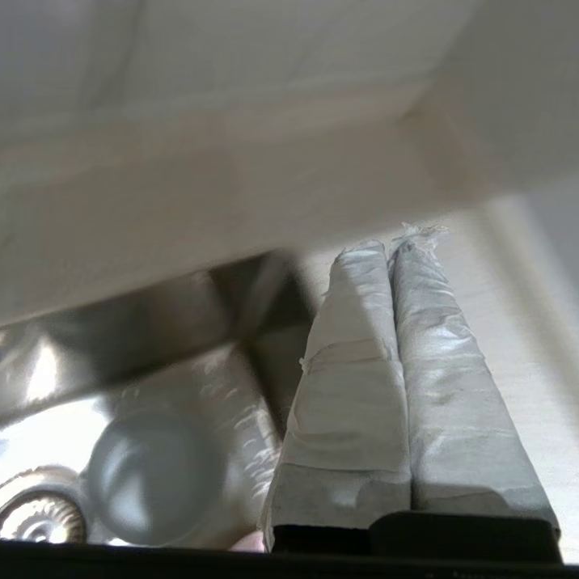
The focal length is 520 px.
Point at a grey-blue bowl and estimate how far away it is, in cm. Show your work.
Position in the image: (152, 477)
Endpoints: (133, 413), (182, 537)
Apparent span = √((182 - 133)² + (537 - 413)²) = 133 px
True span ≈ 13.2 cm
Depth = focal length · true span / apparent span = 520 · 13.2 / 133 = 51.6 cm
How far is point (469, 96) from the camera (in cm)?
44.5
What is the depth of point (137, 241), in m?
0.35
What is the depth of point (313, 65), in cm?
37.7
